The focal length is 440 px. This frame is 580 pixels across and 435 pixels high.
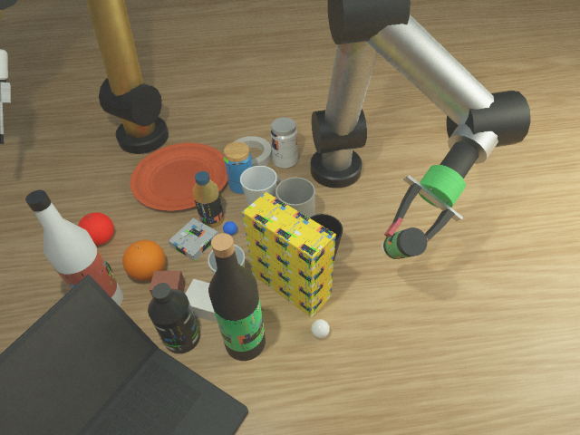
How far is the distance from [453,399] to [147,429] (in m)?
0.511

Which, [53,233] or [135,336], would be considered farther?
[135,336]

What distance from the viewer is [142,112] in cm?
112.1

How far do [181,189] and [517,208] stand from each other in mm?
803

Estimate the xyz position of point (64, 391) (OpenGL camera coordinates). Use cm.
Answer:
(-35.5, -27.5, -69.6)

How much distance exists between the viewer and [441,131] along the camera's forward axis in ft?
4.013

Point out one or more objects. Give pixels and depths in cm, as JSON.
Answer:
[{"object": "cup", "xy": [258, 182], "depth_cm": 102.8}, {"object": "box", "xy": [193, 239], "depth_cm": 96.4}, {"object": "bottle", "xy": [207, 200], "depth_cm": 94.8}, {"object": "jar", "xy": [236, 163], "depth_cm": 100.9}]

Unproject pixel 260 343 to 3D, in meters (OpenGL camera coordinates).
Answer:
(-0.053, -0.224, -0.787)

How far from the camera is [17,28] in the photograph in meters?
1.724

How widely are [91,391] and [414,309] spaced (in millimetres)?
595

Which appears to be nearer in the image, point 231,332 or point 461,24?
point 231,332

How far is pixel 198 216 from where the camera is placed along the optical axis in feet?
3.415

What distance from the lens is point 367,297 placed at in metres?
0.882

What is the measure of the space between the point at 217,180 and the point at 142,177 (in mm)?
192

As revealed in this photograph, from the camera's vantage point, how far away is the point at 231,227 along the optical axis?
0.978 m

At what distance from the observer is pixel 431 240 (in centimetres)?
97.2

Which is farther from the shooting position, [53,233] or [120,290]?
[120,290]

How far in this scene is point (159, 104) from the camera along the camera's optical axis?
116.5 cm
